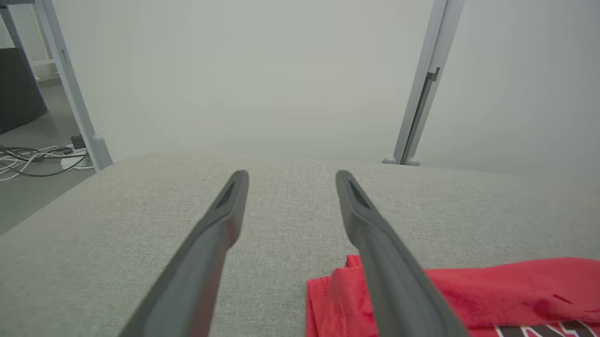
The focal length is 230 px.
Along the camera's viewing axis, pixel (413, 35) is 55 centimeters out.
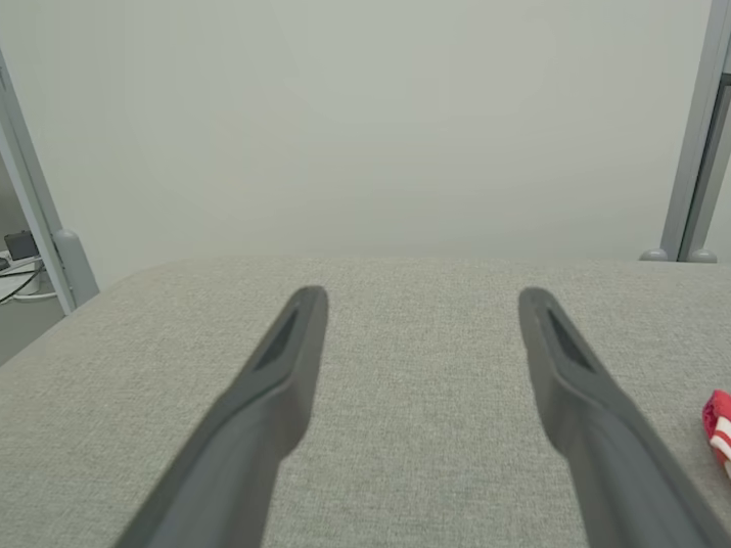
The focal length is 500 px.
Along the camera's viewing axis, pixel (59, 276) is 102 centimeters out.
